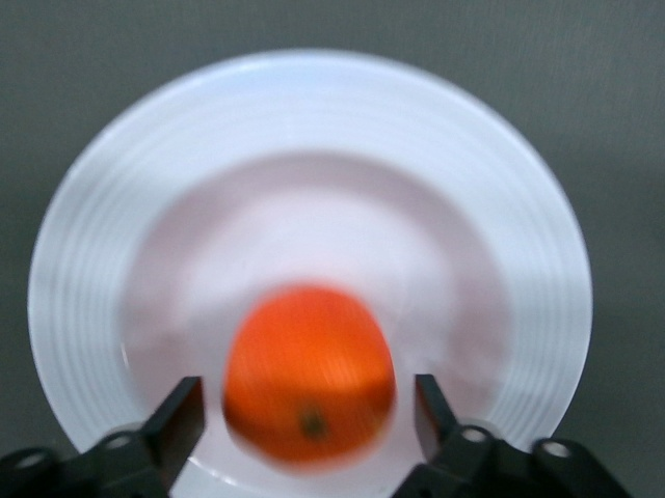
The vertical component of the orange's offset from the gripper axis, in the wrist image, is 2 cm up.
